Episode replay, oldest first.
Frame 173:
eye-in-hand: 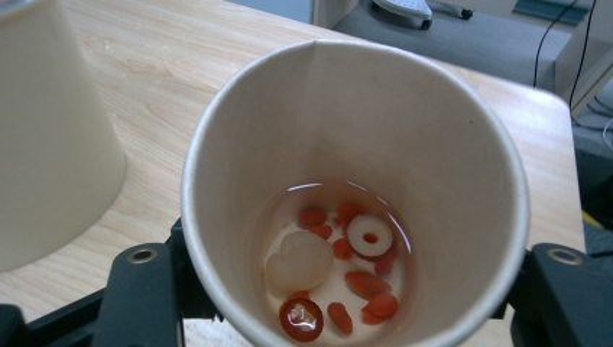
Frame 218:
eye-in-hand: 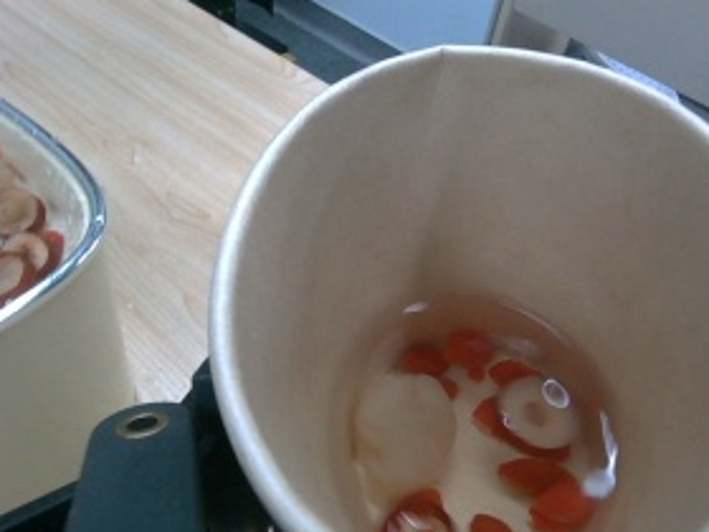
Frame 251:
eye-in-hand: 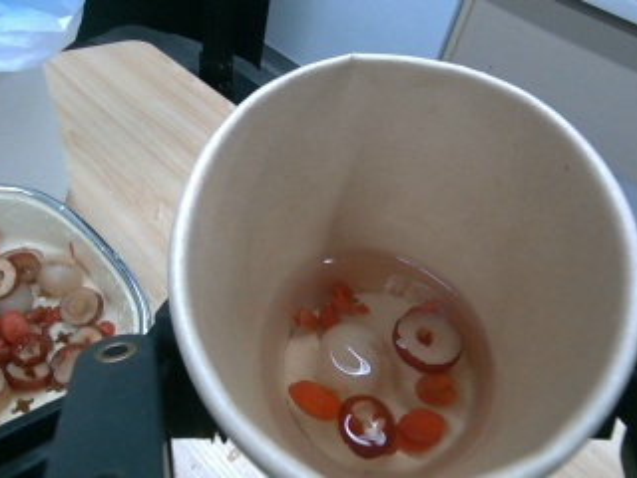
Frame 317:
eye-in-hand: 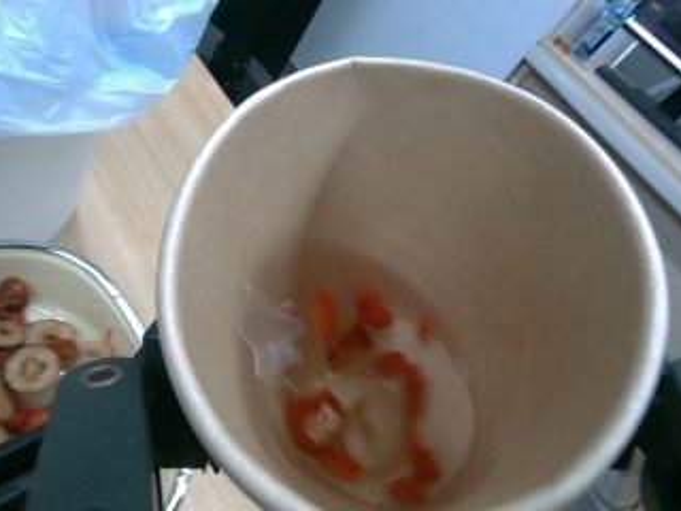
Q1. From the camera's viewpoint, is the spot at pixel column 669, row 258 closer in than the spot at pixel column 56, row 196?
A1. No.

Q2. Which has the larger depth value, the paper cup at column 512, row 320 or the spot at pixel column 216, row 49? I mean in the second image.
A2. The spot at pixel column 216, row 49.

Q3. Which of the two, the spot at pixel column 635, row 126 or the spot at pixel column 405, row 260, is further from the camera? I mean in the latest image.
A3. The spot at pixel column 635, row 126.

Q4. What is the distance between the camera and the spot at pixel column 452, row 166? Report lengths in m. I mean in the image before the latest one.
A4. Approx. 0.11 m.

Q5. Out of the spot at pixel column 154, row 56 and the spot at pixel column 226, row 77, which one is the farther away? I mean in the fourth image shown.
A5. The spot at pixel column 226, row 77.

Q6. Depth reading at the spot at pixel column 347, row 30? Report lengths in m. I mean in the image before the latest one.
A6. Approx. 1.59 m.

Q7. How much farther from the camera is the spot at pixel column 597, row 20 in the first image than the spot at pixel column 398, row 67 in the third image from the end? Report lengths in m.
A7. 1.00 m.

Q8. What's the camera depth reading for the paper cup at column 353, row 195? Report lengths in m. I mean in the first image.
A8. Approx. 0.16 m.

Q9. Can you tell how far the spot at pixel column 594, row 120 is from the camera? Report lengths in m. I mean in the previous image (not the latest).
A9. Approx. 1.19 m.

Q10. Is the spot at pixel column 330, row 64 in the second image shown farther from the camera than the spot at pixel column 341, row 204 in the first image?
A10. Yes.

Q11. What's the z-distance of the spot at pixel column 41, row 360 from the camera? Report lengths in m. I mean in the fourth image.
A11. Approx. 0.18 m.

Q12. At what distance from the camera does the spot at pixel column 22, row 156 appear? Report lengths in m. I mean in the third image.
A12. Approx. 0.30 m.

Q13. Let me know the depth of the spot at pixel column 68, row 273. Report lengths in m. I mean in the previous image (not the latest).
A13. Approx. 0.21 m.

